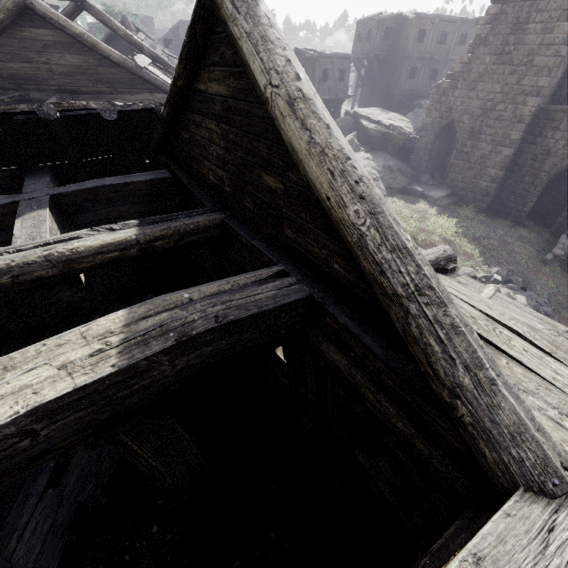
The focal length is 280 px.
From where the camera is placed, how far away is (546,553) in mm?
1308

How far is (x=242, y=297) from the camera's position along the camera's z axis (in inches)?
103

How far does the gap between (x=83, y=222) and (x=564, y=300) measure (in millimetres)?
18229

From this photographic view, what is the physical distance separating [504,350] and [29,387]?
380 cm

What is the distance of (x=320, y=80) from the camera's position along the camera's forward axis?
24109mm

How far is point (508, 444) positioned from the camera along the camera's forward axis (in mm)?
1574

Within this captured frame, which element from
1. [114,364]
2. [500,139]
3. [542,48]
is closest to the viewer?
[114,364]

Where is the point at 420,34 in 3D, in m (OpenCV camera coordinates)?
(13.29, -24.37, 27.70)

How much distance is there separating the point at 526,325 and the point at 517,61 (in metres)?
19.7

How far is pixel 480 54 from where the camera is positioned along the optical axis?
16125 mm

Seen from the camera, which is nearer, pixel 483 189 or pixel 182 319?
pixel 182 319

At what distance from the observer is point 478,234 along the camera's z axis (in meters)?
15.4

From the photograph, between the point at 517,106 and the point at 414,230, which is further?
the point at 517,106

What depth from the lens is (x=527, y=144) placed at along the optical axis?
16656 mm

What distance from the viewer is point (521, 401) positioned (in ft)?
5.57

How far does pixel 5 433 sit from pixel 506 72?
23.2 m

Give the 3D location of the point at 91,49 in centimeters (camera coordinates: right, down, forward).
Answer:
(-642, -785, 949)

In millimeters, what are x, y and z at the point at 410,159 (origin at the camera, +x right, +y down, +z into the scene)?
(9449, -9316, 21219)

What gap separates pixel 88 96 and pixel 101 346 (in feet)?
40.4

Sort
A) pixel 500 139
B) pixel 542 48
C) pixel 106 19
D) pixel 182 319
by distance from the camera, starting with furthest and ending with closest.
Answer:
pixel 500 139
pixel 542 48
pixel 106 19
pixel 182 319

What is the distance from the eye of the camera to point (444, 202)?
1844 cm

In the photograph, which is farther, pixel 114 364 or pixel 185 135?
pixel 185 135

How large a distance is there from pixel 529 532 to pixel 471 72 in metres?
22.8
